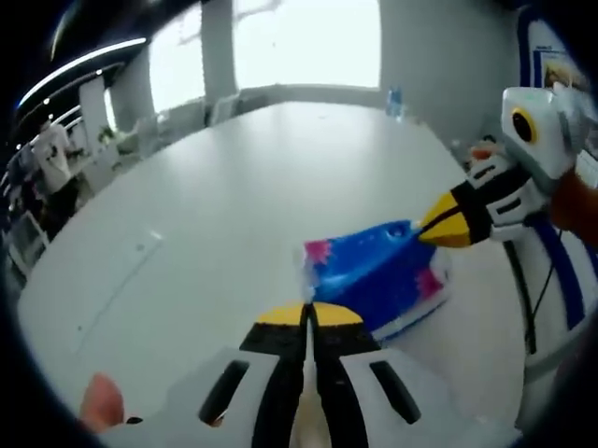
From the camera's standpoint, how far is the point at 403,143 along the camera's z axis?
623 millimetres

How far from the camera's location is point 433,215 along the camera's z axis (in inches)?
5.88

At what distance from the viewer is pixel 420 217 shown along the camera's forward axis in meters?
0.299

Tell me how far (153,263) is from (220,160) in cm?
36.8

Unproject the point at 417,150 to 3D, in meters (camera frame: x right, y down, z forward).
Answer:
(0.372, -0.231, 0.571)

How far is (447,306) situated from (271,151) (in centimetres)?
53.2

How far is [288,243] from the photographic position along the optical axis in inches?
10.36

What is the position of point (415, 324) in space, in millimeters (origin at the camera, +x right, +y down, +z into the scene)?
(113, 111, 164)

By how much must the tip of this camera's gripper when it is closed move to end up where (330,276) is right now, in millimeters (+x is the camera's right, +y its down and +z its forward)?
(19, -9, 13)

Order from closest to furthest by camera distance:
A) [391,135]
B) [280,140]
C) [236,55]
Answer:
[280,140] < [391,135] < [236,55]

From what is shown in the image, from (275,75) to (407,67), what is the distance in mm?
1467

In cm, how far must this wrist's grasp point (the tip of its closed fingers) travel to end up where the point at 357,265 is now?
4.7

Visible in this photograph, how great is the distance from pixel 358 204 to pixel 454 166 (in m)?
0.442

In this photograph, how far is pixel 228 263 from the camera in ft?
0.768

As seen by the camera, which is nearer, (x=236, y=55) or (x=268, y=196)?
(x=268, y=196)

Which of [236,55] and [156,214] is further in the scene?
[236,55]

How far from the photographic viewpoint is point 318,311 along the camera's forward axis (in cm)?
10.0

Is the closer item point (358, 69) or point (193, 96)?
point (358, 69)

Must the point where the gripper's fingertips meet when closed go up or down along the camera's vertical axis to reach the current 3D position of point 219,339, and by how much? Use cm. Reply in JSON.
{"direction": "down", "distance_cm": 7.0}

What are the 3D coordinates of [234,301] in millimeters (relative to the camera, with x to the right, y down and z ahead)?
(-81, 90, 194)

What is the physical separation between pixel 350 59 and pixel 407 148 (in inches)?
65.28

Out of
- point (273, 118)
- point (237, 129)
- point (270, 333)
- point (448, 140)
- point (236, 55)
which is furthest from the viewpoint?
point (236, 55)

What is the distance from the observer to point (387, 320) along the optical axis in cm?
14.3

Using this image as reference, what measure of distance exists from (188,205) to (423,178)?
1.708ft

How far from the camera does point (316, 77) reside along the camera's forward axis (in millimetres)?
1741

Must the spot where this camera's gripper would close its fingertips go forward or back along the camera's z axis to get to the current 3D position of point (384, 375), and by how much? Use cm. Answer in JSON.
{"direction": "back", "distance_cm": 7.6}

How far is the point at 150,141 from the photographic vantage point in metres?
1.640
